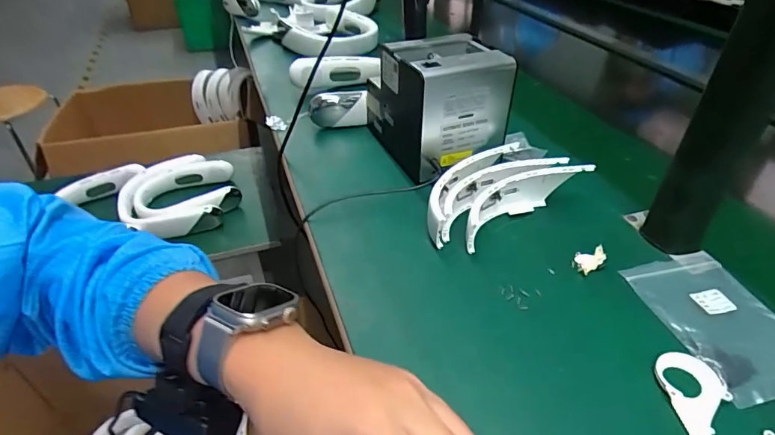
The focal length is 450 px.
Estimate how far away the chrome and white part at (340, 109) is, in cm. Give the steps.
Edges: (307, 111), (366, 108)
True size: about 9.3 cm
Size in pixels = sqrt((366 - 307)^2 + (111 - 108)^2) = 59 px
Distance = focal length * true size / size in pixels = 450 * 9.3 / 59 = 70.9 cm
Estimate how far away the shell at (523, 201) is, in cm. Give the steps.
Edges: (466, 249), (595, 165)
True size: about 17.7 cm
Size in pixels = sqrt((595 - 466)^2 + (249 - 165)^2) = 154 px
Distance = focal length * true size / size in pixels = 450 * 17.7 / 154 = 51.7 cm
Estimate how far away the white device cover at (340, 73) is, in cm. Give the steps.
Edges: (289, 75), (380, 70)
True size: about 16.7 cm
Size in pixels = sqrt((380 - 289)^2 + (75 - 70)^2) = 91 px
Distance = focal length * true size / size in pixels = 450 * 16.7 / 91 = 82.6 cm
